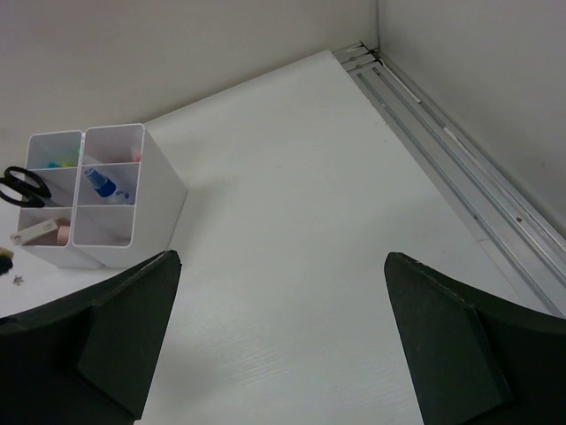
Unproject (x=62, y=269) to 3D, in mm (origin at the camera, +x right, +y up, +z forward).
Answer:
(-323, -87, 513)

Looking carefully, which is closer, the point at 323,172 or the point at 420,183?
the point at 420,183

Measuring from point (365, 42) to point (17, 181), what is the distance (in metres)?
0.637

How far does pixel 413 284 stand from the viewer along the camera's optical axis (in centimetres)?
11.6

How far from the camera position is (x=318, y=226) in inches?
17.76

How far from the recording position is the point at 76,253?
1.503ft

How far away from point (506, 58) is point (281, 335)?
412 mm

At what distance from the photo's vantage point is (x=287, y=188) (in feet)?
1.634

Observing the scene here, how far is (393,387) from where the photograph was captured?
332 millimetres

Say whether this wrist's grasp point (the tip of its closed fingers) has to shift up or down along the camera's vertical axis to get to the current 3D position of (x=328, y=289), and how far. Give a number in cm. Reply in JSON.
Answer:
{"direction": "down", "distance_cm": 7.0}

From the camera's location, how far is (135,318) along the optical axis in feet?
0.355

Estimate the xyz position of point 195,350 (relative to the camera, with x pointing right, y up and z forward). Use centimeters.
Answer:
(-9.7, -16.0, 39.8)

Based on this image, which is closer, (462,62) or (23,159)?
(462,62)

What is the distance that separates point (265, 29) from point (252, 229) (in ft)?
1.212

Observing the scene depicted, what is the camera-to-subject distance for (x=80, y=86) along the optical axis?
58.4 cm

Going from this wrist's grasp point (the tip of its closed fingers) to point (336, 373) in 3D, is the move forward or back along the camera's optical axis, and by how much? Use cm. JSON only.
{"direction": "forward", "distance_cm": 20.2}

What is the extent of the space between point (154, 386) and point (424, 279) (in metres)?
0.378

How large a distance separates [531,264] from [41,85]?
2.439 ft

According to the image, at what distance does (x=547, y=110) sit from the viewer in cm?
37.9

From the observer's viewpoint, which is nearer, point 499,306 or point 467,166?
point 499,306

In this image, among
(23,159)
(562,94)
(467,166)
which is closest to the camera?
(562,94)

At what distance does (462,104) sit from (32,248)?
63.8 centimetres

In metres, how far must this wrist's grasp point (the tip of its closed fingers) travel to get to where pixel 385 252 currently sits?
0.290

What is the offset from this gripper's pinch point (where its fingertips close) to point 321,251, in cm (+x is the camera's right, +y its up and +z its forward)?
(5.1, -2.9, 28.1)

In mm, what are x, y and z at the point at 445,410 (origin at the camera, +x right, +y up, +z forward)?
(45, -54, 94)

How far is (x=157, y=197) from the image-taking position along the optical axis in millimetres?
464

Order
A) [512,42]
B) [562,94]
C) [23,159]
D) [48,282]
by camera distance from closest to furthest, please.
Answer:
[562,94]
[512,42]
[48,282]
[23,159]
